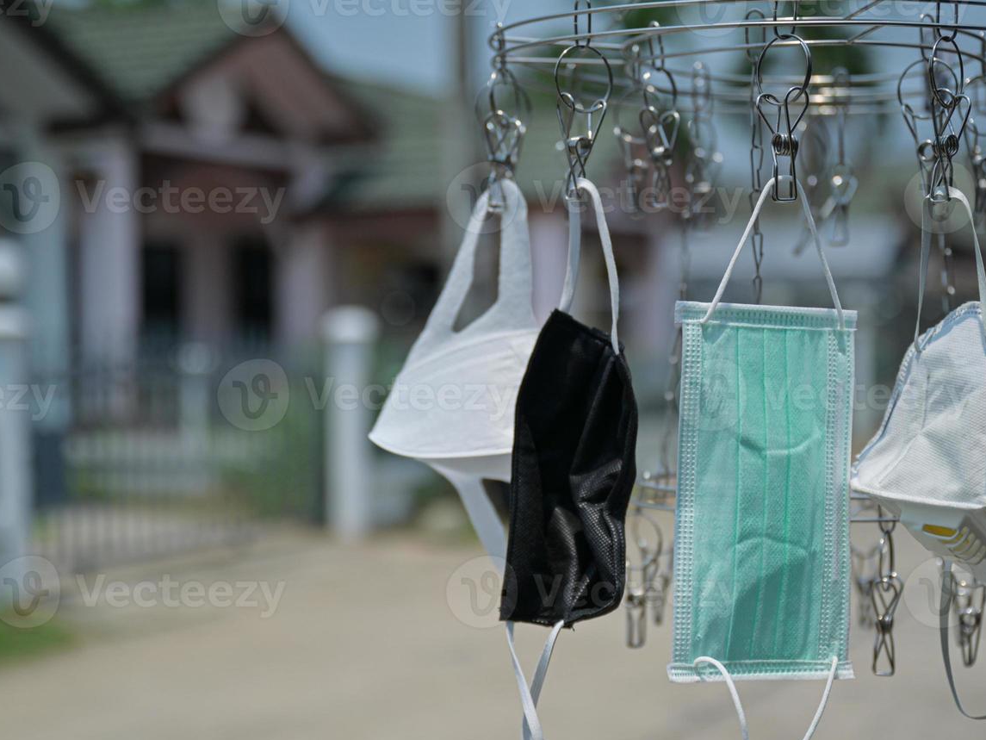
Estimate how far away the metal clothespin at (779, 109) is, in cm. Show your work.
Edges: (790, 33), (772, 200)
True size ≈ 24.8 cm
Size in the image = √((790 − 772)² + (200 − 33)²) = 168 px
Focal length ≈ 1220 px
Distance = focal length × true size / size in the image = 1220 × 24.8 / 168 = 180.1 cm
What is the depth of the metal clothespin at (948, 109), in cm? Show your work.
Edges: (949, 33), (948, 203)
True size ≈ 25.4 cm
Size in the image = √((949 − 948)² + (203 − 33)²) = 170 px
Distance = focal length × true size / size in the image = 1220 × 25.4 / 170 = 182.3 cm
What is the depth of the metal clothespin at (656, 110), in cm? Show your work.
Edges: (657, 33), (662, 208)
True size ≈ 34.8 cm
Size in the image = √((662 − 657)² + (208 − 33)²) = 175 px
Distance = focal length × true size / size in the image = 1220 × 34.8 / 175 = 242.6 cm
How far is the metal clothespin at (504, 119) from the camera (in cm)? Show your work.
Edges: (505, 39), (490, 207)
True size ≈ 30.5 cm
Size in the image = √((505 − 490)² + (207 − 39)²) = 169 px
Distance = focal length × true size / size in the image = 1220 × 30.5 / 169 = 220.2 cm
